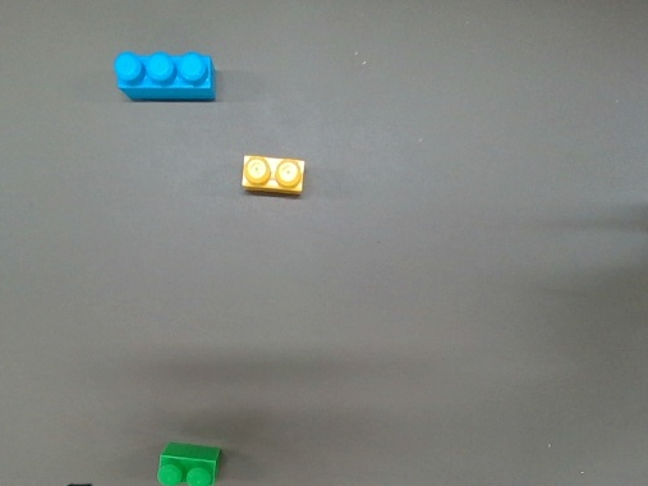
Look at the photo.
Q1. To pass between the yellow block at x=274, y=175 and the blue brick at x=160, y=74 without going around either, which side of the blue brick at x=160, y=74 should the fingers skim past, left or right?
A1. Right.

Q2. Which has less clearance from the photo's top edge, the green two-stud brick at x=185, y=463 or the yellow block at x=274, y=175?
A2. The yellow block.

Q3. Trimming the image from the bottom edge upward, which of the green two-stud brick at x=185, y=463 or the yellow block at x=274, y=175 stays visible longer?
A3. The yellow block.

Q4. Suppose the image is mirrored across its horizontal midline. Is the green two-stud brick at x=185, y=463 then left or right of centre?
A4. Left.

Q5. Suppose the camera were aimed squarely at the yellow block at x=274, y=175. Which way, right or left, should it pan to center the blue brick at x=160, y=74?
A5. Left.

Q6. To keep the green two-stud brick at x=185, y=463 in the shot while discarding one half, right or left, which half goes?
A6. Right.

